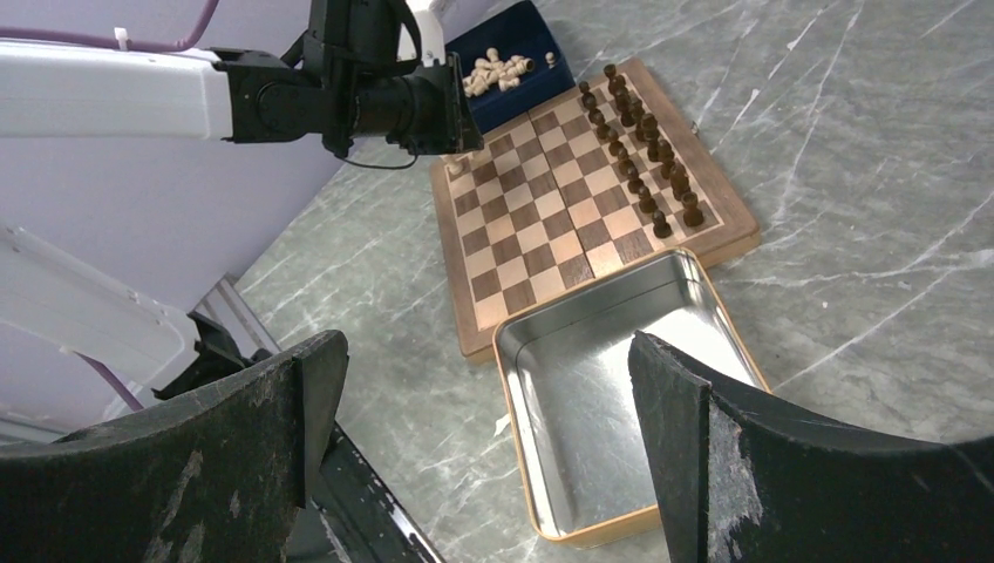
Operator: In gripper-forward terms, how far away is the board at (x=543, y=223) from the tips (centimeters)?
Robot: 29.9 centimeters
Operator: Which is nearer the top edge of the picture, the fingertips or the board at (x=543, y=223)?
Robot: the board at (x=543, y=223)
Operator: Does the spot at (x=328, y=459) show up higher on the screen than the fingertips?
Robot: no
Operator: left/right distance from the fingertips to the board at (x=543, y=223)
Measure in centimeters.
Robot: right: 4.3 centimeters
